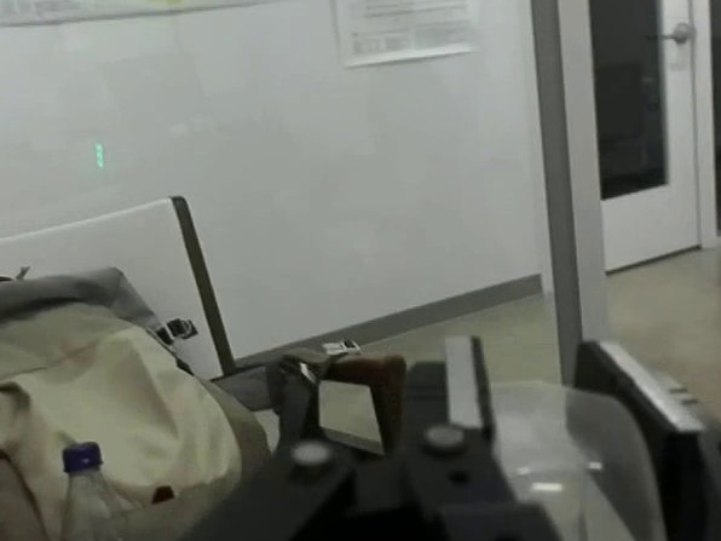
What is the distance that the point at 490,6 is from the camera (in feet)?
9.346

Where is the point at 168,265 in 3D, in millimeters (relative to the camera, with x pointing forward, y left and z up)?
(1496, 322, 8)

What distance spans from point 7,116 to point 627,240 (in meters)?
2.560

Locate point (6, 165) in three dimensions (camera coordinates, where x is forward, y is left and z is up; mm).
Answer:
(2053, 812, 241)

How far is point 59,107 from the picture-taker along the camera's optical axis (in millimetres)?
2126

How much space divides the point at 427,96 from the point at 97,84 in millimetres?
1028

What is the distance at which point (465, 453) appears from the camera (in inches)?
4.84

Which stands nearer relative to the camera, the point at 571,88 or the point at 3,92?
the point at 571,88

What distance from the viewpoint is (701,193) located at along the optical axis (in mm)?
3837

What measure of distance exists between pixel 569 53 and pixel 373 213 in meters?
1.328

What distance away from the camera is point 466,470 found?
11.8 centimetres

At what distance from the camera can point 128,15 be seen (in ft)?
7.277

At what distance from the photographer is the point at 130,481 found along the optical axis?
37.83 inches

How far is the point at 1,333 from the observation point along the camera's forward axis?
125.7 cm

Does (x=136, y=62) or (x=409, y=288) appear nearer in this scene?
(x=136, y=62)

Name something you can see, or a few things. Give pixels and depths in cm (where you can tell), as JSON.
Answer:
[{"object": "purple-capped bottle", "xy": [91, 533], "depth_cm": 85.1}, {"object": "backpack", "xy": [78, 356]}]

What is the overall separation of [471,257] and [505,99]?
52.6cm

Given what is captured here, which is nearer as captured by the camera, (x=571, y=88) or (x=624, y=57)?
(x=571, y=88)
